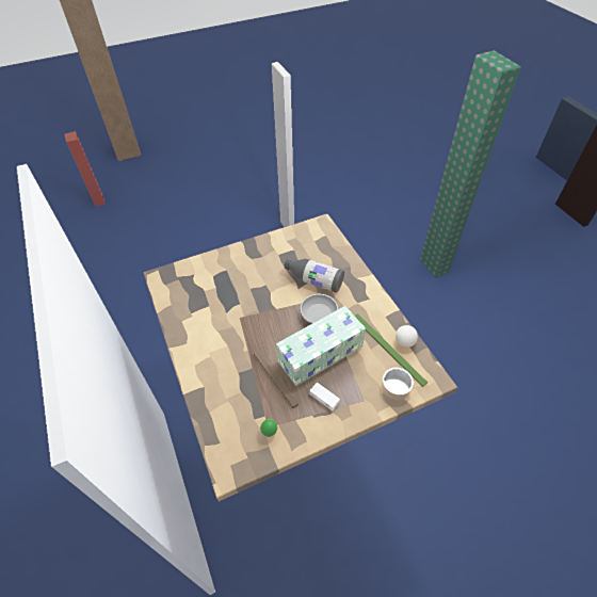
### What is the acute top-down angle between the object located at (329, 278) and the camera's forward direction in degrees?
~64°

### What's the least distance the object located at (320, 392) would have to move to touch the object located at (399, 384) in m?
~0.112 meters

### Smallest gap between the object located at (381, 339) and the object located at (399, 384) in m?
~0.021 meters

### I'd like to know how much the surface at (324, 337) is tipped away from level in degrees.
~0°

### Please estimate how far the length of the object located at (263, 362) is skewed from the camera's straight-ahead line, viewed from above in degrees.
~33°

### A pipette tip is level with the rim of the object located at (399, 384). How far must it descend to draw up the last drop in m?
~0.035 meters

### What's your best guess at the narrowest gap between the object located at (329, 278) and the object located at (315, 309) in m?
~0.025 meters

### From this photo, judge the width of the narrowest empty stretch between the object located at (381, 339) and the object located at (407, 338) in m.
~0.018 meters

